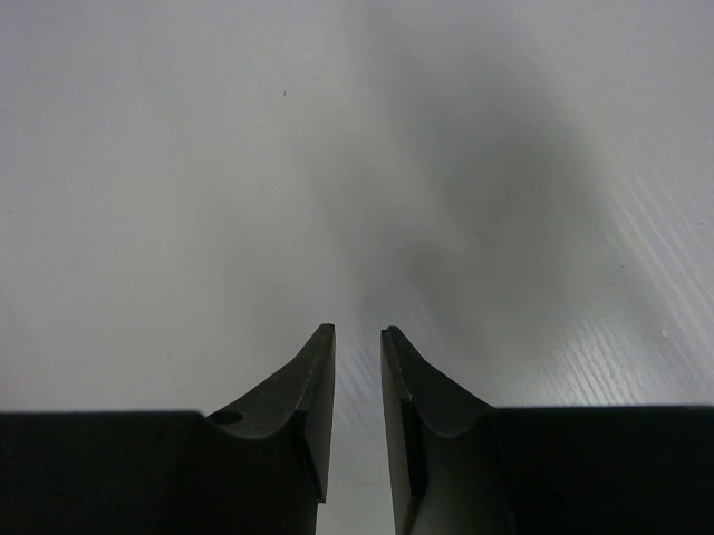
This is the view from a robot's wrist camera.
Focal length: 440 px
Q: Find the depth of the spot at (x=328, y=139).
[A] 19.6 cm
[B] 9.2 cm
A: A
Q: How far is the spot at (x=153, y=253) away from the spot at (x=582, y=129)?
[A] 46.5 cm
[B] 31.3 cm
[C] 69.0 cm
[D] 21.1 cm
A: D
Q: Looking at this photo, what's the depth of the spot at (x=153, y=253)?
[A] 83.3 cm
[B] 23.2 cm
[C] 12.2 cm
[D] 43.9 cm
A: B
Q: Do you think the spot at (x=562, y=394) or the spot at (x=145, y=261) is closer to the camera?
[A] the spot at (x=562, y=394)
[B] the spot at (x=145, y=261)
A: A
